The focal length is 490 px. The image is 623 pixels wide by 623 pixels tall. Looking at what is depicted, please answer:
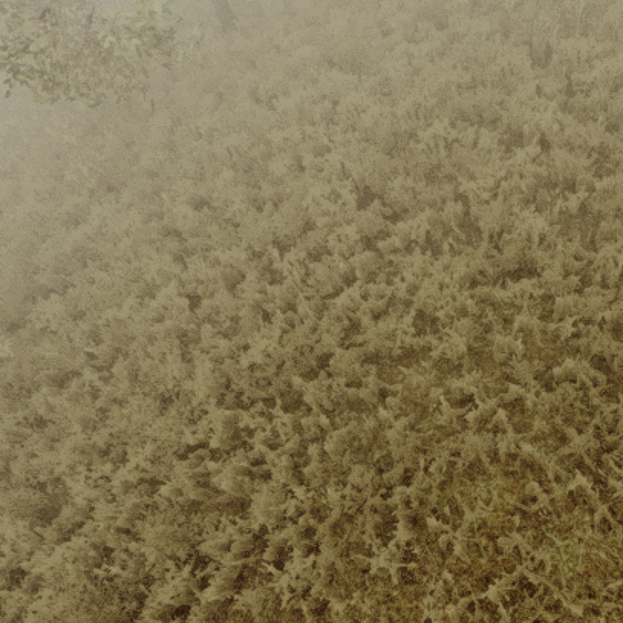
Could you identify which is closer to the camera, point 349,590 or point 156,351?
point 349,590

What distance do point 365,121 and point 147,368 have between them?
5.50 metres

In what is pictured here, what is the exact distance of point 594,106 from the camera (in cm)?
654

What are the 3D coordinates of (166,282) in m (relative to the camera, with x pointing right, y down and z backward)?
(-2.20, -0.49, -8.04)

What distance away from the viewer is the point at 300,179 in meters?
7.88

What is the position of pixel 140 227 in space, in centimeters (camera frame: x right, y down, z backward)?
(-294, -152, -910)

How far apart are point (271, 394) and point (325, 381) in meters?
0.87

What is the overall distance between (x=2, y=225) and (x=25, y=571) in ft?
21.9

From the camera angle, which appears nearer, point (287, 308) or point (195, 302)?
point (287, 308)

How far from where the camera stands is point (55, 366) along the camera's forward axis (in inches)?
318

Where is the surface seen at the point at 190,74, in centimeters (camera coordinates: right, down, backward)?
(-268, -544, -1135)

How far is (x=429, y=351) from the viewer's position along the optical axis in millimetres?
5947

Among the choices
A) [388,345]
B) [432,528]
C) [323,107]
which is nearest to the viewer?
[432,528]

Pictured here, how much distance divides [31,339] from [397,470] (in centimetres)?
660

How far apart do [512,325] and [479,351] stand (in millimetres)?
511

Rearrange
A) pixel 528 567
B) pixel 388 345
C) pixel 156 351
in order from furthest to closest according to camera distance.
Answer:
pixel 156 351, pixel 388 345, pixel 528 567

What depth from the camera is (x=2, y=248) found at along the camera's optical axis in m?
10.0

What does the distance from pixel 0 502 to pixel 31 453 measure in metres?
0.91

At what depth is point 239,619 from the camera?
17.7ft

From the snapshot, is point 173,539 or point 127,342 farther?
point 127,342

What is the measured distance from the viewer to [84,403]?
728 centimetres

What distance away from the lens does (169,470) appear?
21.4 feet

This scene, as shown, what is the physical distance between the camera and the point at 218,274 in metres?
7.61
